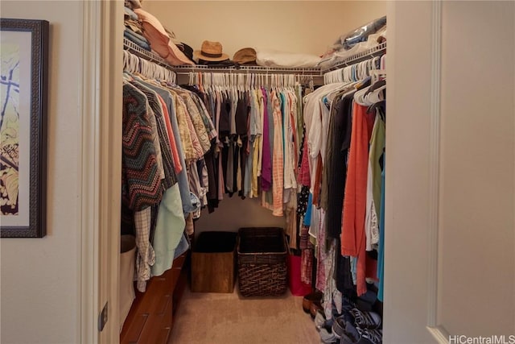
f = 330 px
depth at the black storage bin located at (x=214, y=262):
9 ft
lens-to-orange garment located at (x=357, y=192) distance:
5 ft
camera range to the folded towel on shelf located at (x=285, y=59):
9 ft
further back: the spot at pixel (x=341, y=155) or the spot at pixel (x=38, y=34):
The spot at pixel (x=341, y=155)
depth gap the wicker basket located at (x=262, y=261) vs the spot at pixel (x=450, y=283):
6 ft
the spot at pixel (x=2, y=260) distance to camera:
3 ft
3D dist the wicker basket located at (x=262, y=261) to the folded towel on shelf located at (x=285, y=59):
5 ft
